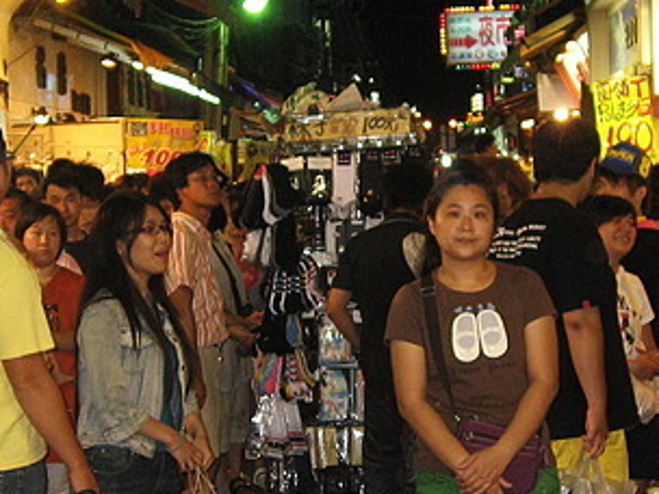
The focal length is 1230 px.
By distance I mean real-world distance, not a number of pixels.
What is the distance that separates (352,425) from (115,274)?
304cm

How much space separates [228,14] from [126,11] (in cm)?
1013

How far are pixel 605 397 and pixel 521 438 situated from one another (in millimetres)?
956

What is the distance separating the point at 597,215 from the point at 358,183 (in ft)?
11.1

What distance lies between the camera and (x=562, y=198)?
5496 mm

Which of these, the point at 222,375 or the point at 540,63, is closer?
the point at 222,375

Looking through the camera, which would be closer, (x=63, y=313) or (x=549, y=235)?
(x=549, y=235)

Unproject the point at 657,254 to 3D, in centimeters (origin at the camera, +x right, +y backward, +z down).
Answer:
(180, -670, 4)

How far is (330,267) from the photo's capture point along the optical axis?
882cm

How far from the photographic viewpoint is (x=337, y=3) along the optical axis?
6469 cm

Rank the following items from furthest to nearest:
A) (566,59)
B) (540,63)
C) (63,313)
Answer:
(540,63) > (566,59) > (63,313)

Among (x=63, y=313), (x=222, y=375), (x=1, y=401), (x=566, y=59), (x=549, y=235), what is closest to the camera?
(x=1, y=401)

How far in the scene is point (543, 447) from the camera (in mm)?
4721

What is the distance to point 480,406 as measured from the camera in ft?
15.0

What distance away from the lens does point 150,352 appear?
5.15 metres

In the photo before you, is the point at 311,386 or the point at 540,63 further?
the point at 540,63

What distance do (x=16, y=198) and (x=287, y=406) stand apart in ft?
7.16

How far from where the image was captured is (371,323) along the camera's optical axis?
20.3ft

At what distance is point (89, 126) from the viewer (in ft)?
47.1

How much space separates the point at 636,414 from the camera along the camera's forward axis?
219 inches

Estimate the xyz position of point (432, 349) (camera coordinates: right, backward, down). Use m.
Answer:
(0.38, -4.56, 0.38)

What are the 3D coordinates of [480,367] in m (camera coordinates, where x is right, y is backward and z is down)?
(0.56, -4.54, 0.44)

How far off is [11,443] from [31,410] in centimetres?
17
